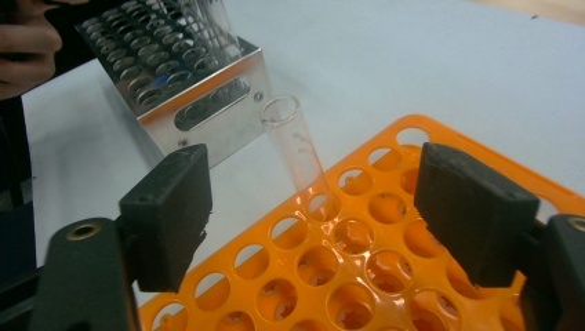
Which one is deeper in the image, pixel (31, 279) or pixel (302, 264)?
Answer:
pixel (302, 264)
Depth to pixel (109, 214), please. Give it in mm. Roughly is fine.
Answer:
approximately 246 millimetres
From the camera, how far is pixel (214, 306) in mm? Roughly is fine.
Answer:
approximately 140 millimetres
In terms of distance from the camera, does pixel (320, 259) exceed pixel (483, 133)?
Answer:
no
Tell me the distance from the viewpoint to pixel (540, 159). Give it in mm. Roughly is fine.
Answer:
approximately 201 millimetres
